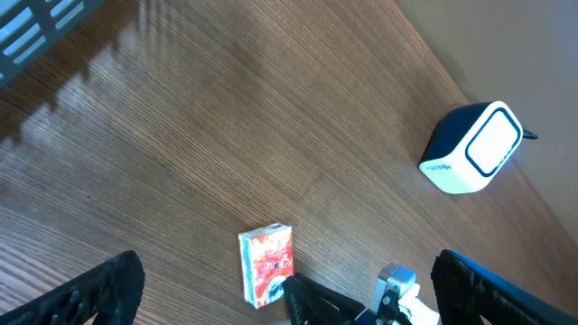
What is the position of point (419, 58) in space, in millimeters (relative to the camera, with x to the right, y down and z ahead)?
(200, -163, 451)

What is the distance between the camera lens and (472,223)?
0.50 m

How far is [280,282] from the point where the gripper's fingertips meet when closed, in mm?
223

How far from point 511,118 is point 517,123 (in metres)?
0.01

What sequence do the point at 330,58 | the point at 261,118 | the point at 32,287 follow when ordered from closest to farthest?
1. the point at 32,287
2. the point at 261,118
3. the point at 330,58

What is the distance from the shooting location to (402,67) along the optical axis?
0.43 meters

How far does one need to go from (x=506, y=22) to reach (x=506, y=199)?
32.5 centimetres

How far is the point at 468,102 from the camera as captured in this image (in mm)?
504

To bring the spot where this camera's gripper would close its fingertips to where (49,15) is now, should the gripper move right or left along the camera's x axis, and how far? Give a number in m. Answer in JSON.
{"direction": "left", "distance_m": 0.150}

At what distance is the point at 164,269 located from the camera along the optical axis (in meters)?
0.28

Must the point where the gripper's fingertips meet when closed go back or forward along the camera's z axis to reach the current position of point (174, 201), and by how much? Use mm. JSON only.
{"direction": "forward", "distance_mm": 190}

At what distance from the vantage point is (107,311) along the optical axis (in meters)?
0.08

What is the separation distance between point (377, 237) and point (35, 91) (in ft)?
1.31

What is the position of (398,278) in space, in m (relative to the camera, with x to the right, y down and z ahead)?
(0.090, 0.095, 0.241)

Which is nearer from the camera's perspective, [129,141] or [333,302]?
[129,141]

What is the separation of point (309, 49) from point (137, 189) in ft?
0.82

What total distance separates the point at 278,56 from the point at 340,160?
0.487ft

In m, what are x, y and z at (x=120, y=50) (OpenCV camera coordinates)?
(-0.157, -0.105, 0.269)

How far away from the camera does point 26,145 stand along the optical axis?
0.24 m

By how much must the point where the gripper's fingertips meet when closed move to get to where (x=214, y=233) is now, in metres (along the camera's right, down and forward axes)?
(-0.077, 0.038, 0.206)

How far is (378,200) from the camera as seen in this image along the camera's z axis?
40.3 cm

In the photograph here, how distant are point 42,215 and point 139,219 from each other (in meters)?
0.07

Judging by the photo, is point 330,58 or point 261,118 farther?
point 330,58

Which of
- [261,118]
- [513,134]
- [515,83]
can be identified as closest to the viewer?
[261,118]

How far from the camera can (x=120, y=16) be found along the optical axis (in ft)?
0.89

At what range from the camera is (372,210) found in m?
0.40

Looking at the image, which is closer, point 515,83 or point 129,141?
point 129,141
